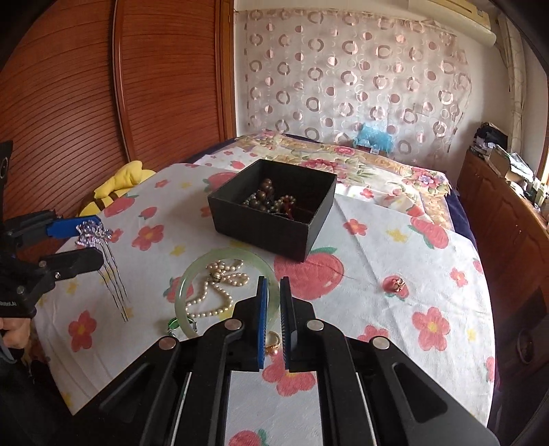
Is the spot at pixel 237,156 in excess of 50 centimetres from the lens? yes
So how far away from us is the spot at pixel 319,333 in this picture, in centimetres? around 7.2 centimetres
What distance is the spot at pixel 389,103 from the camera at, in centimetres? around 146.5 centimetres
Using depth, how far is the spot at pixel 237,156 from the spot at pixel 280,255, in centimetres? around 96.8 centimetres
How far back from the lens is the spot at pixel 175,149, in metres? around 1.001 metres
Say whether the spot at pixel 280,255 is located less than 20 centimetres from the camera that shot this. no
